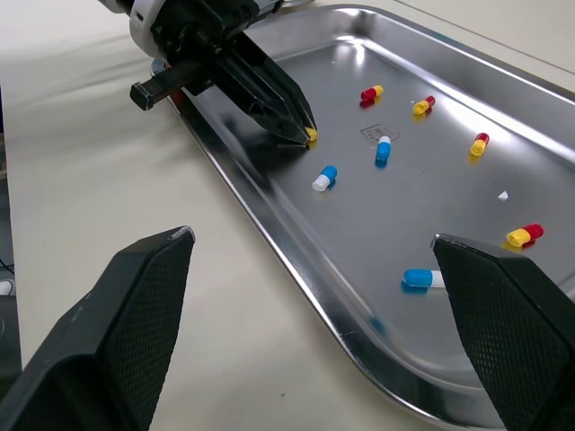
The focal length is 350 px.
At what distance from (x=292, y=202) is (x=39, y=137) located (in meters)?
0.186

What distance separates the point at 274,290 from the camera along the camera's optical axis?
0.508 ft

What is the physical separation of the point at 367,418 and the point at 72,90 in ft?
1.018

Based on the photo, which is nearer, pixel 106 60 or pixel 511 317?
pixel 511 317

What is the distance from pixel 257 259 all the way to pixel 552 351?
0.122 meters

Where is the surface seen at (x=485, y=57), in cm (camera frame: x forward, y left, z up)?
(24.5, -14.2, 11.6)

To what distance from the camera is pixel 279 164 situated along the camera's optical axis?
0.696 ft

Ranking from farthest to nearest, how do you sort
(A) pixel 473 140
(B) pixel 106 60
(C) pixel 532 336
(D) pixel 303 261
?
(B) pixel 106 60 → (A) pixel 473 140 → (D) pixel 303 261 → (C) pixel 532 336

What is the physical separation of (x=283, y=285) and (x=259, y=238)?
0.030 metres

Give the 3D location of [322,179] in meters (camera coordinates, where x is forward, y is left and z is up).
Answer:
(0.195, -0.020, 0.023)

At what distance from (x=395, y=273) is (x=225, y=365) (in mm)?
84

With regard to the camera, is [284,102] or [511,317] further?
[284,102]

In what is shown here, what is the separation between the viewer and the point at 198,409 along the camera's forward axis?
0.407ft

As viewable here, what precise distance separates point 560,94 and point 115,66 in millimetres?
335

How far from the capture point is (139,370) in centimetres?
6.6

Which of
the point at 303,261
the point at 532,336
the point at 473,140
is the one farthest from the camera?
the point at 473,140

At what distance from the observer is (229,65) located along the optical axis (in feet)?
0.665

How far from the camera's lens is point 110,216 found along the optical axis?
0.617ft

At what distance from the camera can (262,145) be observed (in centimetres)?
22.4

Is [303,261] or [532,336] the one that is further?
[303,261]

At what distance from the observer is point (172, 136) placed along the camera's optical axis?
23.2 centimetres

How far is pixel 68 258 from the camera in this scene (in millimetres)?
171

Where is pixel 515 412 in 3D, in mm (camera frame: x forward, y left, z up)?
(69, -46, -38)
